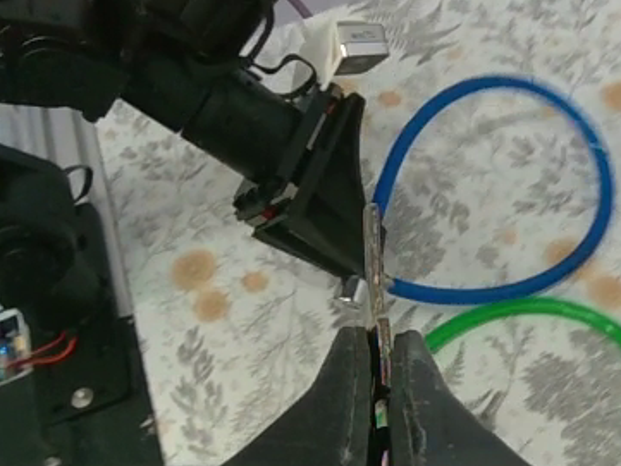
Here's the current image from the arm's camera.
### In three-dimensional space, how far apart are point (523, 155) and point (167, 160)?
0.323 meters

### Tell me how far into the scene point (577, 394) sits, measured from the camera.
0.500 meters

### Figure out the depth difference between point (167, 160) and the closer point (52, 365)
0.113 meters

